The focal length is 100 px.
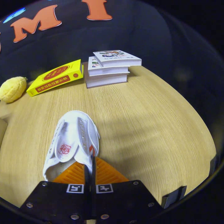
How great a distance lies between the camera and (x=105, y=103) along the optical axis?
11.42 inches

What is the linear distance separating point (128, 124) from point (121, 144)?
0.201 ft

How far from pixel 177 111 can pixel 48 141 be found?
362mm

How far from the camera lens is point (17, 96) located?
0.326 metres

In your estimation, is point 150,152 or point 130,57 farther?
point 130,57

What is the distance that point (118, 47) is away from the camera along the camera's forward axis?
1.792ft

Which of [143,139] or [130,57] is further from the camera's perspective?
[130,57]

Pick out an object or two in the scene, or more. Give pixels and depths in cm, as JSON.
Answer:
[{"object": "yellow plush lemon", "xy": [13, 89], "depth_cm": 28.6}, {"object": "wooden table", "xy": [152, 131], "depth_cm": 21.7}, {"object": "white canvas shoe", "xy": [73, 140], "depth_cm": 13.5}, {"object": "yellow book", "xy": [55, 77], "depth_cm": 32.0}]

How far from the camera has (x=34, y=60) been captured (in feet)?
1.489

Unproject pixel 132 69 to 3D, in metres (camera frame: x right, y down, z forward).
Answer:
(0.116, -0.245, 0.475)

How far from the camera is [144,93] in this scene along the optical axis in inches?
12.72

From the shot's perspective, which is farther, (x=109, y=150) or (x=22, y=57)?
(x=22, y=57)

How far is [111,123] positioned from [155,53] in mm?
748

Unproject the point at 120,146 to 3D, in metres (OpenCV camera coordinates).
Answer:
(0.019, 0.077, 0.191)

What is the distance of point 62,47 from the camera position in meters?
0.460

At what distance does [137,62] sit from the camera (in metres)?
0.341

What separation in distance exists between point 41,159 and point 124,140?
7.28 inches

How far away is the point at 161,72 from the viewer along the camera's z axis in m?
0.735
